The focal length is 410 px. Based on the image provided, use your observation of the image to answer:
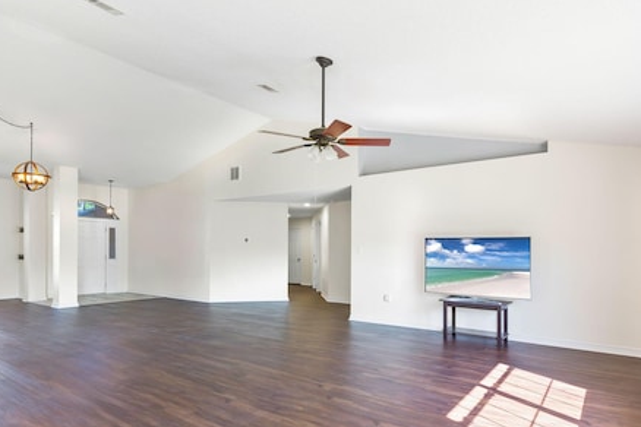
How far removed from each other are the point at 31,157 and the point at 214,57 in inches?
206

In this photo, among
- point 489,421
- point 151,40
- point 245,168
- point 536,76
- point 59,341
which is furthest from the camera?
point 245,168

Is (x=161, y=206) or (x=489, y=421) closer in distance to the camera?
(x=489, y=421)

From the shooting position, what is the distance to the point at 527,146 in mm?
5863

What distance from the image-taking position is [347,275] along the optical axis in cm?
939

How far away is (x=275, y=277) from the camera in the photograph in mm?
9834

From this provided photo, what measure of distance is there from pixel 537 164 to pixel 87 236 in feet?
33.9

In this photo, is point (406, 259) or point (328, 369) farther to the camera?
point (406, 259)

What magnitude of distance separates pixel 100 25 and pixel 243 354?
12.7 feet

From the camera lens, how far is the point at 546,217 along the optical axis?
5605mm

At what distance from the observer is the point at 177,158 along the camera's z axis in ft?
30.2

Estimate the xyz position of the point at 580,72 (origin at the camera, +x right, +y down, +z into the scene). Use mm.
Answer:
(1957, -1048, 3351)

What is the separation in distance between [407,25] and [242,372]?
345 centimetres

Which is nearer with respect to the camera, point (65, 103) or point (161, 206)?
point (65, 103)

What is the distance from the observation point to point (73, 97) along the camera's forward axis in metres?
6.12

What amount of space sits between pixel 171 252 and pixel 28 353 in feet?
18.2

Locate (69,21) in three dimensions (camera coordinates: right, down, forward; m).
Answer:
(-2.58, -1.94, 4.21)

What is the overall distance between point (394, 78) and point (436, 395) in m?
3.06

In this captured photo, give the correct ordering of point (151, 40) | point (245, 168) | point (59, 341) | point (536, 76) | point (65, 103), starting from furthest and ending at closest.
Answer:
point (245, 168)
point (65, 103)
point (59, 341)
point (151, 40)
point (536, 76)

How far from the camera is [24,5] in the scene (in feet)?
13.1

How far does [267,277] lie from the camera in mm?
9743

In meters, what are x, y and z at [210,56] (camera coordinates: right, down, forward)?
(-1.23, -1.70, 4.59)

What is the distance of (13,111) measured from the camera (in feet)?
20.4
